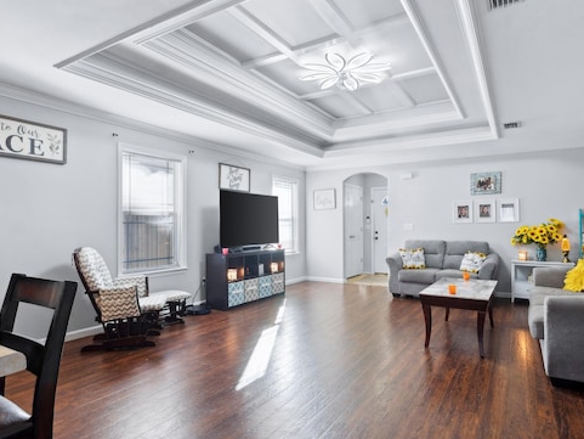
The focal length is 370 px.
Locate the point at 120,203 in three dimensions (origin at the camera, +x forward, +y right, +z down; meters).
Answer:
(4.38, -1.96, -0.18)

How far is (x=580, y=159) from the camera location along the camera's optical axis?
18.1ft

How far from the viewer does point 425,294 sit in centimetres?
355

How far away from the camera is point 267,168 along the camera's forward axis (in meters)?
6.76

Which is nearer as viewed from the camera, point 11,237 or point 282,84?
point 11,237

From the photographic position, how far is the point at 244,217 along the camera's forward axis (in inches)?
225

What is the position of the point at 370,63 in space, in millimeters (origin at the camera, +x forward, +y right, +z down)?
(3641, 768, -1499)

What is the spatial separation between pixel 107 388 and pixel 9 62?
2593 mm

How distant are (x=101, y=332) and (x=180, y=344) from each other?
1.11 meters

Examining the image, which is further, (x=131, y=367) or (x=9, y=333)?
(x=131, y=367)

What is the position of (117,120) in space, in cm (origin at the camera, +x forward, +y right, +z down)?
(433, -197, -111)

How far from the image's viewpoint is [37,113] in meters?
3.69

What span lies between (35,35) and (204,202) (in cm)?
302

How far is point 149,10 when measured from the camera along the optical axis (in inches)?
93.5

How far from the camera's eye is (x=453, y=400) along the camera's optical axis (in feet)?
7.97

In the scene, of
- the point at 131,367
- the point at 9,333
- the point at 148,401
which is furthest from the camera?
the point at 131,367

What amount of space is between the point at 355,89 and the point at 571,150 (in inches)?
153

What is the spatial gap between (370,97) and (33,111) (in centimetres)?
368

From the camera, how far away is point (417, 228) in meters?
6.80

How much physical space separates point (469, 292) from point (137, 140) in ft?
13.4

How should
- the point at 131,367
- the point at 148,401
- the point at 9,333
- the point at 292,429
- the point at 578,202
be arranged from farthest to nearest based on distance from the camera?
the point at 578,202 → the point at 131,367 → the point at 148,401 → the point at 292,429 → the point at 9,333

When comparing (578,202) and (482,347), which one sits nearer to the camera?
(482,347)

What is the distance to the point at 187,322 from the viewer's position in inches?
179
